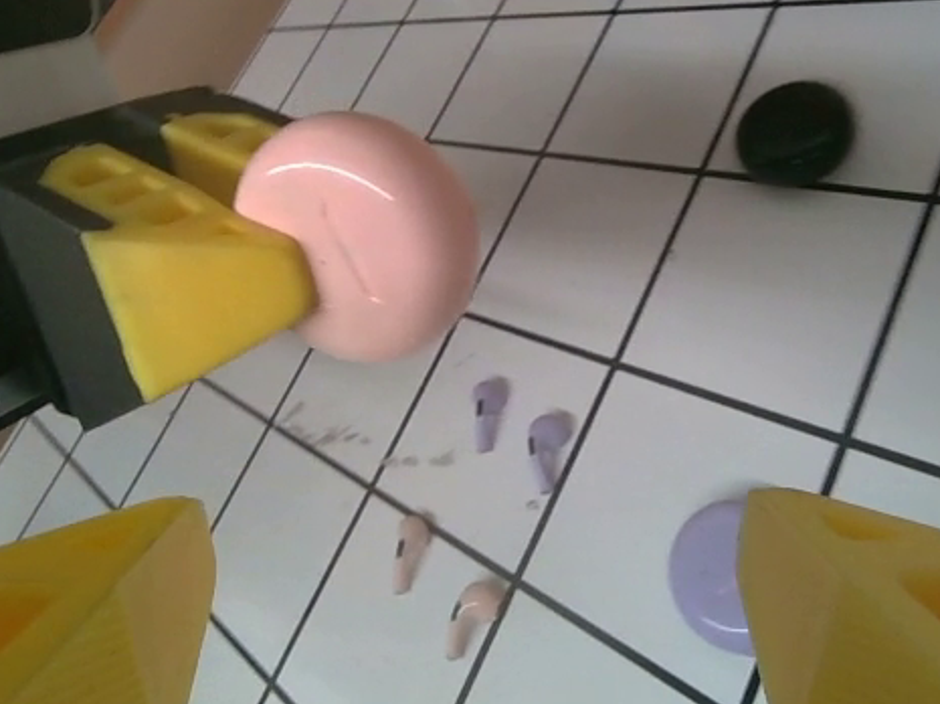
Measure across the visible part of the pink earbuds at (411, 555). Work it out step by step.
True size ≈ 3.3 cm
Opposite edges: (406, 591), (418, 515)
Size in the image = √((418 − 406)² + (591 − 515)²) = 77 px
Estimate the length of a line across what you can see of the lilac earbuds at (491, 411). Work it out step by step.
True size ≈ 3.3 cm
Opposite edges: (491, 379), (491, 450)
Size in the image = 450 − 379 = 71 px
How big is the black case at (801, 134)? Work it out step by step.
True size ≈ 4.8 cm
Opposite edges: (736, 134), (856, 134)
Size in the image = 856 − 736 = 120 px
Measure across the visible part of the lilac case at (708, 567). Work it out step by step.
True size ≈ 4.3 cm
Opposite edges: (705, 508), (712, 643)
Size in the image = √((712 − 705)² + (643 − 508)²) = 135 px
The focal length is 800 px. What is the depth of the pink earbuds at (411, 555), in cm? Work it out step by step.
Depth = focal length × true size ÷ size in the image = 800 × 3.3 ÷ 77 = 34.3 cm
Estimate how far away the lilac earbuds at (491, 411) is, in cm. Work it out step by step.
Depth = focal length × true size ÷ size in the image = 800 × 3.3 ÷ 71 = 37.2 cm
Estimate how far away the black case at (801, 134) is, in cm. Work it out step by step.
Depth = focal length × true size ÷ size in the image = 800 × 4.8 ÷ 120 = 32.0 cm
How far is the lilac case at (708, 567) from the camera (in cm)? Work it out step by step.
Depth = focal length × true size ÷ size in the image = 800 × 4.3 ÷ 135 = 25.5 cm
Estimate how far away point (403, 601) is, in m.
0.355
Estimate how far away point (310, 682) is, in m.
0.364
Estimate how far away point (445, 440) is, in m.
0.387
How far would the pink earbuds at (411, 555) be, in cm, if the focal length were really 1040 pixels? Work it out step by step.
Depth = focal length × true size ÷ size in the image = 1040 × 3.3 ÷ 77 = 44.6 cm
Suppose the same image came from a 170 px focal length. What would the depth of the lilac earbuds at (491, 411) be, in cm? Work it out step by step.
Depth = focal length × true size ÷ size in the image = 170 × 3.3 ÷ 71 = 7.9 cm
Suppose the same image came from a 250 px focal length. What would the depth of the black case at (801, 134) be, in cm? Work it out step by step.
Depth = focal length × true size ÷ size in the image = 250 × 4.8 ÷ 120 = 10.0 cm
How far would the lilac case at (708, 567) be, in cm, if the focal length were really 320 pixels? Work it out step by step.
Depth = focal length × true size ÷ size in the image = 320 × 4.3 ÷ 135 = 10.2 cm
